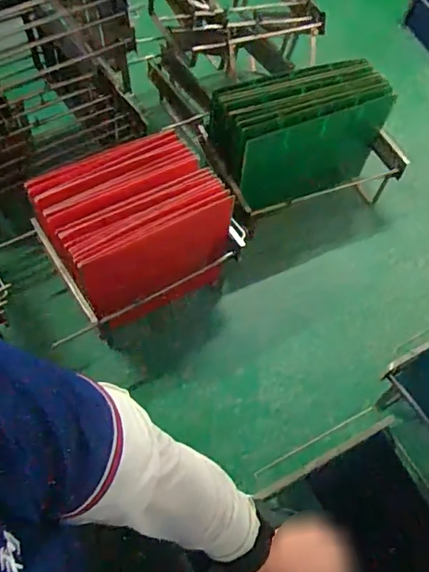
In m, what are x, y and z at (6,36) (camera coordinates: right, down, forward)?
(-0.582, -0.698, 1.365)

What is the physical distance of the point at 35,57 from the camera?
1442 millimetres

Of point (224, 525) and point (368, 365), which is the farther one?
point (368, 365)

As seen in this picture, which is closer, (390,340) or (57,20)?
(57,20)

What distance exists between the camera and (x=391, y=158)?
77.89 inches

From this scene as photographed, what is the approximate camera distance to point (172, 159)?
1.432m

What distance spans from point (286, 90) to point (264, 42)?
2.213 ft

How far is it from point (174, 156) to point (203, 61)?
79.5 cm

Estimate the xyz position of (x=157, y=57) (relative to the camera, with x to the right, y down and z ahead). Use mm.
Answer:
(-236, -947, 2030)

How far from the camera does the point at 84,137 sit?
5.522 ft

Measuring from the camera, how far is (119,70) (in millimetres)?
1651

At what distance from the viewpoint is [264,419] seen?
153.5cm

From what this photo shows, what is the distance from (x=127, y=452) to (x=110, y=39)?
1.408 meters

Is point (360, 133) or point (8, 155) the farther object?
point (360, 133)

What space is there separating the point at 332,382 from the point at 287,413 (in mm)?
188

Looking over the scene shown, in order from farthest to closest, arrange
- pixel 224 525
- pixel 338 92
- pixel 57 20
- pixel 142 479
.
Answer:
1. pixel 338 92
2. pixel 57 20
3. pixel 224 525
4. pixel 142 479

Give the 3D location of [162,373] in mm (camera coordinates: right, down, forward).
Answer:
(-159, 271, 1499)

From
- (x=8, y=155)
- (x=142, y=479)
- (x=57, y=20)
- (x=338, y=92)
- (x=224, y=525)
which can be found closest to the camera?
(x=142, y=479)

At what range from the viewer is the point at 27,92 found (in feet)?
4.884

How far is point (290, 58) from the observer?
2.262 meters

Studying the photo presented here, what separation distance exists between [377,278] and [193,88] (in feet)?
3.772

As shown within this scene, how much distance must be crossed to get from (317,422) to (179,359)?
1.574 ft

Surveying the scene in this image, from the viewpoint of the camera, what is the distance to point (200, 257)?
151.5cm
